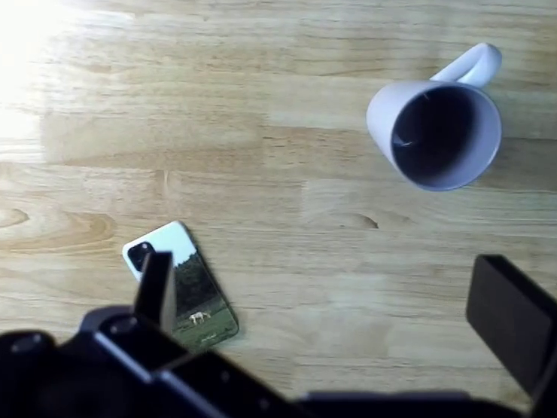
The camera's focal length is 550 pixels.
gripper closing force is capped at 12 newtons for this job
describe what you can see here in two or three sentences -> the camera looks down at a light wood-grain surface with bright glare in the upper left corner. a white mug with a dark inside sits at the upper right, and a phone with a picture of a grassy field and trees on its back lies at the lower left. dark gripper parts show along the bottom and right edges.
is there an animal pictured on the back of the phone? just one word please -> yes
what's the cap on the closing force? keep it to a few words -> 12 newtons
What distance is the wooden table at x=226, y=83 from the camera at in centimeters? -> I'd estimate 53.9 cm.
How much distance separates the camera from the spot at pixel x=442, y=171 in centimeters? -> Approximately 47.9 cm.
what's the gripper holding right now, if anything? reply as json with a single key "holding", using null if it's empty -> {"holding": null}
